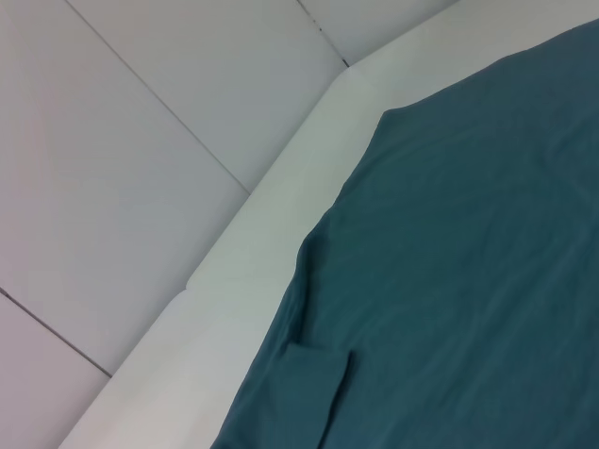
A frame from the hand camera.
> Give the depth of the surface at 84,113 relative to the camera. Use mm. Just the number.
857
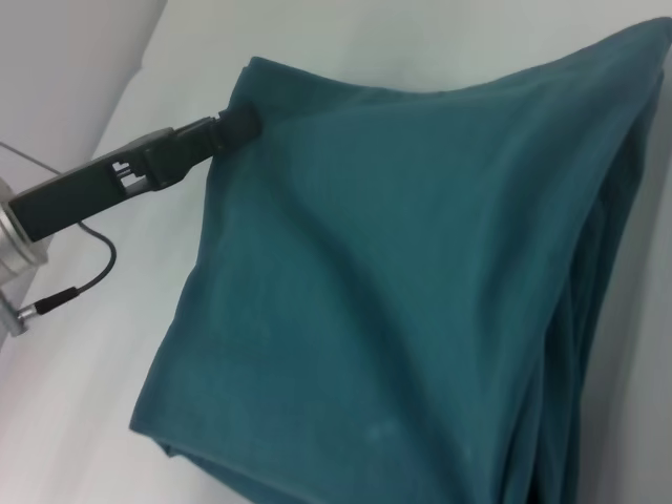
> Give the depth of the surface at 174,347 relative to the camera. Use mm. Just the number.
350
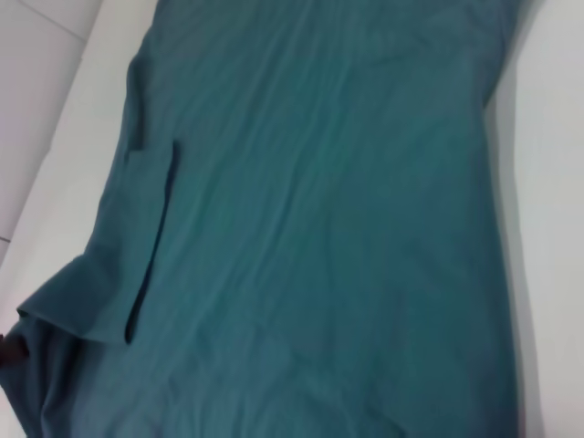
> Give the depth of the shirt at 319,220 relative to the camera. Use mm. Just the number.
314
